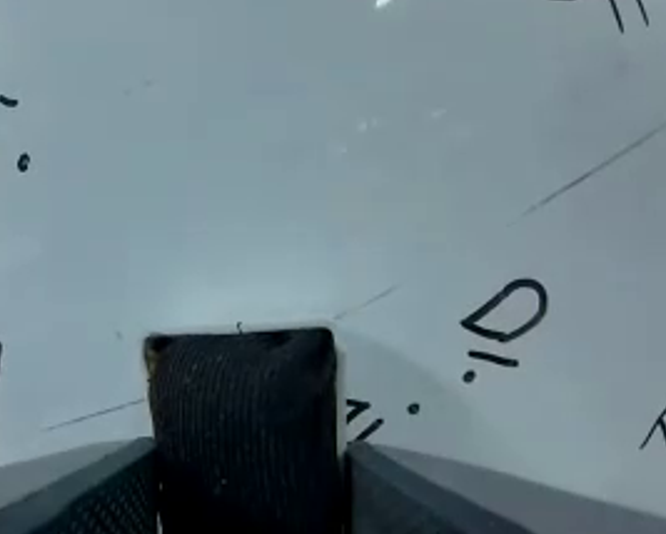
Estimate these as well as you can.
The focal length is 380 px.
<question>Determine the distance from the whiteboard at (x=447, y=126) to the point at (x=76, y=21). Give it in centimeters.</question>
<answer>around 12.7cm</answer>
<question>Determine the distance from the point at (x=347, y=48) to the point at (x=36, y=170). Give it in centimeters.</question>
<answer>around 11.0cm</answer>
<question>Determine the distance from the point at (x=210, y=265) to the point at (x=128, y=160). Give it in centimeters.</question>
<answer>around 4.3cm</answer>
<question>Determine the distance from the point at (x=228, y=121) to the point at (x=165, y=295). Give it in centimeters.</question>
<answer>around 5.8cm</answer>
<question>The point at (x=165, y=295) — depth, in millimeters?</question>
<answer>around 109mm</answer>
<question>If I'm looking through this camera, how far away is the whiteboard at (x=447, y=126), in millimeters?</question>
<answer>around 110mm</answer>
